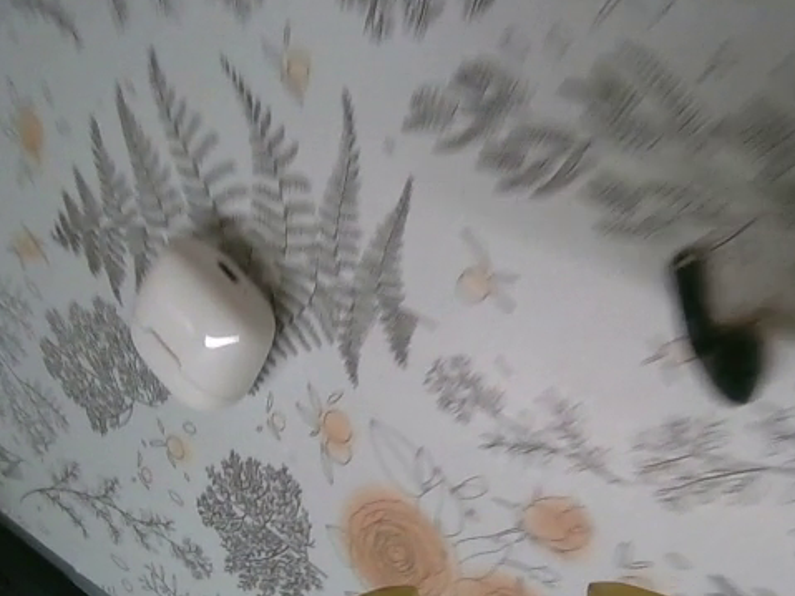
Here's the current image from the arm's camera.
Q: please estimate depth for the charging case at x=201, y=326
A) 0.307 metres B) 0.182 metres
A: B
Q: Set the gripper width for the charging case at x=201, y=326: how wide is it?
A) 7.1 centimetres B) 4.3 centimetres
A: B
